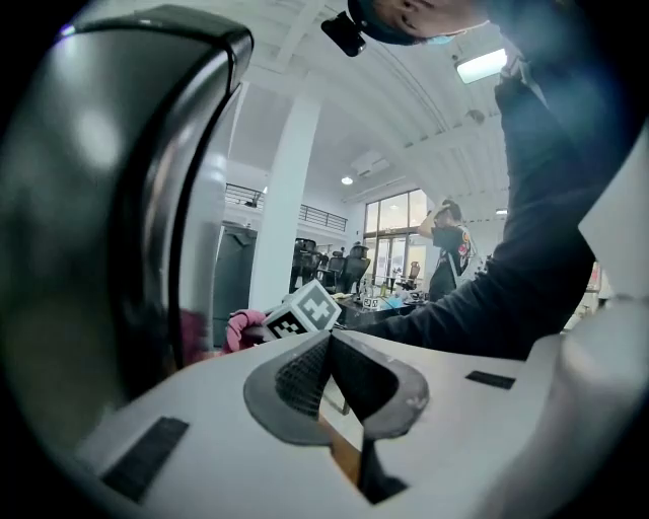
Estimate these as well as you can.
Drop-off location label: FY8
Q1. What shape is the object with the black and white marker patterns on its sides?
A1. Like a cube

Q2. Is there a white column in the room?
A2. Yes, a white column stands in the room.

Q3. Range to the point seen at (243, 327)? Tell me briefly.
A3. The depth is 0.25 m.

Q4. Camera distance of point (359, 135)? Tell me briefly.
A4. 1.57 m or so.

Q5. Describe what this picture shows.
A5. A fisheye view past a gripper shows a person leaning over with an outstretched arm in a bright, white room, with another person standing in the background.

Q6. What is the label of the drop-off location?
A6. The drop-off location is labelled FY8.

